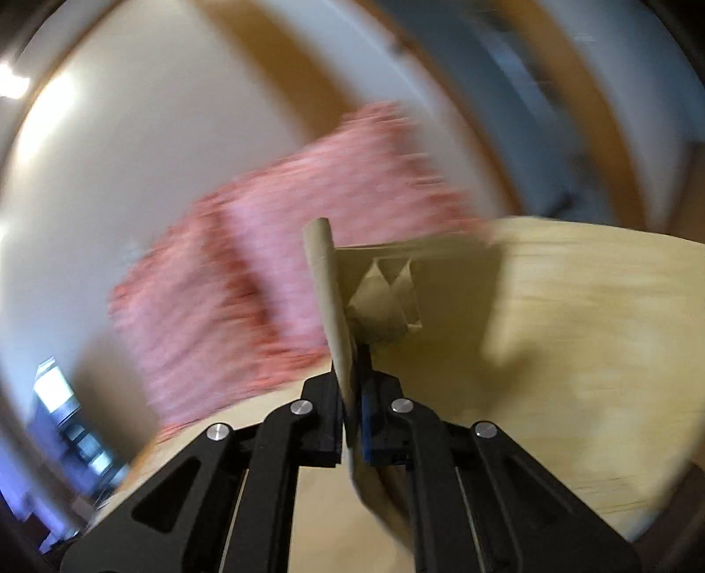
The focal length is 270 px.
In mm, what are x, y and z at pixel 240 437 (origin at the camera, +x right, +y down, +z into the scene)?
(-33, 44, 67)

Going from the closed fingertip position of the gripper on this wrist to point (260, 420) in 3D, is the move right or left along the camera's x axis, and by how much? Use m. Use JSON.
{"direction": "left", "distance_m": 0.147}

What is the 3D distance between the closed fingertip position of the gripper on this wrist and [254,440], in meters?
0.069

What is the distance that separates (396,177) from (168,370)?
2.196ft

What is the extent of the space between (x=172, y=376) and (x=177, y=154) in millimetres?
575

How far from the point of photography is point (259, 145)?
568mm

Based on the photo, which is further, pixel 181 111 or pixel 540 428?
pixel 181 111

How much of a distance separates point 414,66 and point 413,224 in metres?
0.518

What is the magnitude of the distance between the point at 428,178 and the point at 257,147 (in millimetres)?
413

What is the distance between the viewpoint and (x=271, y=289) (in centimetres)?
51.0

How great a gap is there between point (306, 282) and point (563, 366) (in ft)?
1.319

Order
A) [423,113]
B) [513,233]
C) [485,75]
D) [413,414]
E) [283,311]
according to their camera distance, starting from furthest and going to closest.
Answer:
1. [485,75]
2. [423,113]
3. [283,311]
4. [513,233]
5. [413,414]

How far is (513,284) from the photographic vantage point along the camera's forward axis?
0.297 meters

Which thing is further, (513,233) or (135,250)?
(135,250)

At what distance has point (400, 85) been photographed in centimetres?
55.7

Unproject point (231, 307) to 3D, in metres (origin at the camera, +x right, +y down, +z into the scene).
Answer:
(-0.264, 0.042, 0.552)

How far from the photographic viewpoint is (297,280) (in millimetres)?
472

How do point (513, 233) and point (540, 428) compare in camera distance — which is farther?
point (513, 233)

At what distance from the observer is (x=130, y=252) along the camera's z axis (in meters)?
0.587

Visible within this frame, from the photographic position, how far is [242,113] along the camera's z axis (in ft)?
1.780

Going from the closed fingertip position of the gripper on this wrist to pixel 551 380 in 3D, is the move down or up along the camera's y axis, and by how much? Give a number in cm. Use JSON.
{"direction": "down", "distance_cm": 3.3}

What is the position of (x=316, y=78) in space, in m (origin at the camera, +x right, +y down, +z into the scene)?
(-0.093, -0.537, 0.536)

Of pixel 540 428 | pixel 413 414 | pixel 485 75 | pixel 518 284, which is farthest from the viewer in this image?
pixel 485 75

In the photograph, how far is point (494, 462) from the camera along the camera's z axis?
0.167 ft

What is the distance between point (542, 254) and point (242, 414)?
1.815 feet

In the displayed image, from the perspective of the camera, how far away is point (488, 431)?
0.062 meters

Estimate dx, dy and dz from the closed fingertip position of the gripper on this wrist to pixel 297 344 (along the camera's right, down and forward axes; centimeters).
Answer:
(-10.7, 7.1, 37.5)
